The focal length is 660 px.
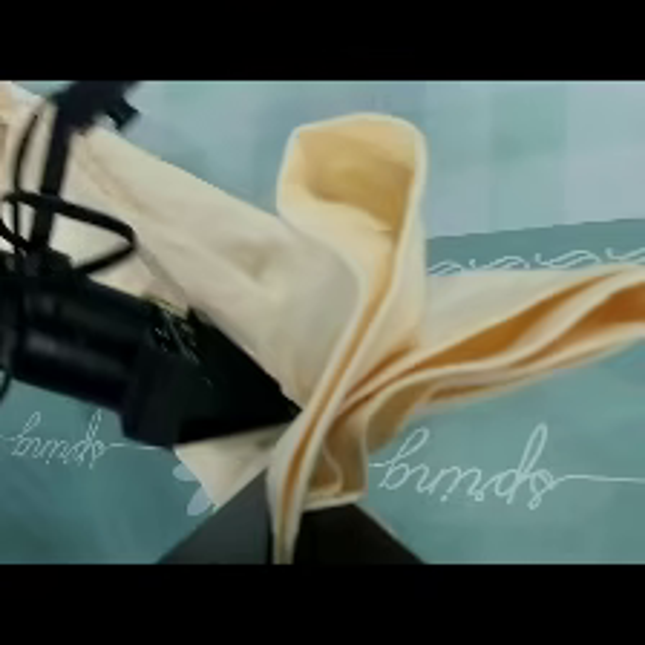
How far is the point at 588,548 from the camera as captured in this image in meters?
0.339

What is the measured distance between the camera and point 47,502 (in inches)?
20.05

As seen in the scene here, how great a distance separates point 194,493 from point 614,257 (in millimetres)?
292

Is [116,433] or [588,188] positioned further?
[116,433]

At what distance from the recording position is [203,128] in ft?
1.545

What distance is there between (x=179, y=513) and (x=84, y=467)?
9.4 cm

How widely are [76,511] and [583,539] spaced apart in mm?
347

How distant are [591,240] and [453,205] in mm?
77

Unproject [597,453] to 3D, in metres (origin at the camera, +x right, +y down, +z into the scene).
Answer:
(0.164, 0.049, 0.341)

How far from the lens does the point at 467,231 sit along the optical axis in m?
0.379

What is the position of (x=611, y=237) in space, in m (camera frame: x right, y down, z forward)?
(0.172, -0.063, 0.344)

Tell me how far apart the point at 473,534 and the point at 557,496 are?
4.9 cm

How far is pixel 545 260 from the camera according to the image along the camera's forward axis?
1.173 feet

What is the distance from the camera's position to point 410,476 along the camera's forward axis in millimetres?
386

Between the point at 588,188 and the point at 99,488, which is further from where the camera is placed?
the point at 99,488

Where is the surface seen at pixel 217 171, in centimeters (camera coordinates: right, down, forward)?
(-4.4, -13.1, 46.3)

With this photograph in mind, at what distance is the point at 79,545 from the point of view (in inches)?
19.32

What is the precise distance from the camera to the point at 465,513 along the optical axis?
37.0 cm

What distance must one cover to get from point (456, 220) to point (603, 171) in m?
0.078

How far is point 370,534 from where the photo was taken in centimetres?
14.6
